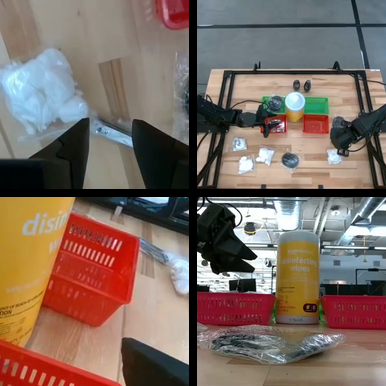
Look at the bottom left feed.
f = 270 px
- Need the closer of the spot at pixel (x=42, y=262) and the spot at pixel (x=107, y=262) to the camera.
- the spot at pixel (x=42, y=262)
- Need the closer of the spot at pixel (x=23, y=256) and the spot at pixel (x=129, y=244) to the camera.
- the spot at pixel (x=23, y=256)
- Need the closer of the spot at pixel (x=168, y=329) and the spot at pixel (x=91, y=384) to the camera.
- the spot at pixel (x=91, y=384)
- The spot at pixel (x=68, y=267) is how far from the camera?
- 0.381 m
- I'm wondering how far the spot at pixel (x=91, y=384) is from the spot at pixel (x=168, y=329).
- 0.189 m
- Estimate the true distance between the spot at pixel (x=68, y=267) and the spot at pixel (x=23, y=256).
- 0.229 m
